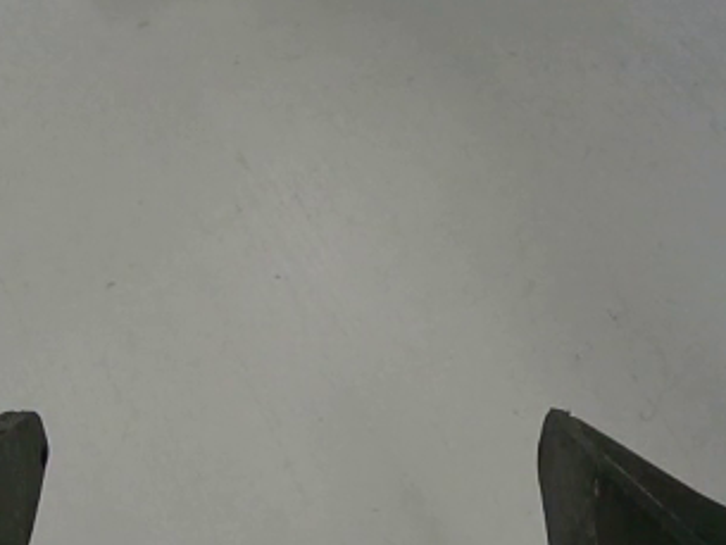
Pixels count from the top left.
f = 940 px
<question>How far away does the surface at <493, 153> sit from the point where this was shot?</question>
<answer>0.396 meters</answer>
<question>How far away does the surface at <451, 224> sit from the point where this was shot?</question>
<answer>0.382 meters</answer>
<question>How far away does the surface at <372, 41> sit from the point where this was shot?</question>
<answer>0.435 meters</answer>
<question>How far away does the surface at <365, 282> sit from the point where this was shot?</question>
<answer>0.374 meters</answer>
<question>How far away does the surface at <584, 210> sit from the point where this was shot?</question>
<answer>0.376 meters</answer>
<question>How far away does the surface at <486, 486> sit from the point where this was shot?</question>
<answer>0.327 meters</answer>
